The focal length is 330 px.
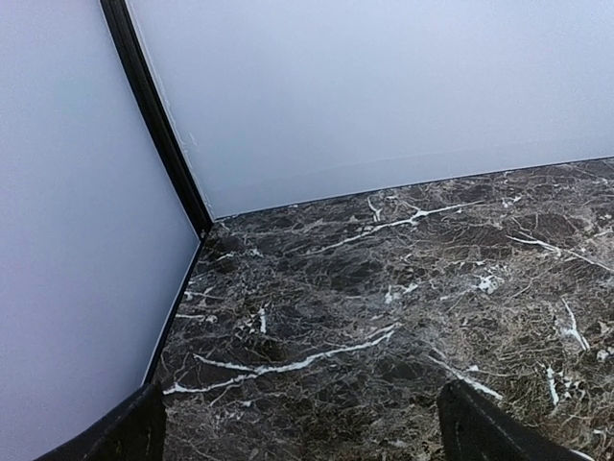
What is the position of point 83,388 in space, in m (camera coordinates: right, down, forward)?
(-0.238, 0.174, 0.282)

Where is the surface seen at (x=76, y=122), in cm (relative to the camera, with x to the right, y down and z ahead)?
(-28.5, -14.0, 33.9)

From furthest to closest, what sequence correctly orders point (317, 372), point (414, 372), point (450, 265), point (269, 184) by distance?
point (269, 184) → point (450, 265) → point (317, 372) → point (414, 372)

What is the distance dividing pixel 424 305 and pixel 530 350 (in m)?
0.127

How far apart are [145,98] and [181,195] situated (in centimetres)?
19.4

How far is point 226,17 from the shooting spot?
423 mm

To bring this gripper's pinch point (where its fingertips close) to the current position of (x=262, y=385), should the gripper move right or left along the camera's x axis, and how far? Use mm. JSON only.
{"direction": "left", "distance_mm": 40}

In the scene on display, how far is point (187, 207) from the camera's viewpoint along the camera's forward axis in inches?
23.86

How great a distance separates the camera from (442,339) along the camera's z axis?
0.297 meters

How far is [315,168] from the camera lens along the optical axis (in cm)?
56.6

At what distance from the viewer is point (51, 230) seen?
289 millimetres

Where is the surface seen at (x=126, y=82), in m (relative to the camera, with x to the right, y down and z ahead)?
(-0.283, -0.244, 0.451)

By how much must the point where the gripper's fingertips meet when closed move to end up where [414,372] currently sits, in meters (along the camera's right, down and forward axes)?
(0.107, 0.078, 0.186)

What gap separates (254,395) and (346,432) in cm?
10.1

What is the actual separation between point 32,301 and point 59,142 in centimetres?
18.6

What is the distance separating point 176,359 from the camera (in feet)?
1.173

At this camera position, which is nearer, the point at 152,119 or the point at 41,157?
the point at 41,157

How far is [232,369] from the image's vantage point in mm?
332

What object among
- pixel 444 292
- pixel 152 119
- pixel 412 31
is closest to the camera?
pixel 444 292

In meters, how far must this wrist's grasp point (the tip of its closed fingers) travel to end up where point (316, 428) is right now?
0.205

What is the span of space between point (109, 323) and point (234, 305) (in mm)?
165

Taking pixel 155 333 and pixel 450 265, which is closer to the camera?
pixel 450 265

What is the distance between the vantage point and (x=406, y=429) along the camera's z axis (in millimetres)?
235

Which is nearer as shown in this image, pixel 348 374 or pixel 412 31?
pixel 348 374

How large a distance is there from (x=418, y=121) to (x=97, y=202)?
1.630 ft

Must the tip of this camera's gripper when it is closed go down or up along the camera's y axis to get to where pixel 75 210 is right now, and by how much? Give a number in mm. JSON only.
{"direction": "up", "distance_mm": 79}

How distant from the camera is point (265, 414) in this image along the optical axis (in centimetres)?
28.1
